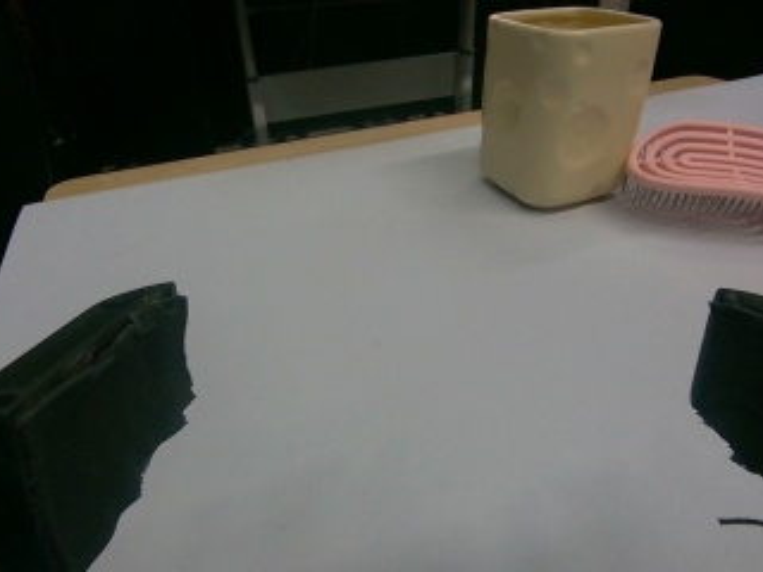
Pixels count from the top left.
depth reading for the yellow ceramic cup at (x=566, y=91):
29.4 centimetres
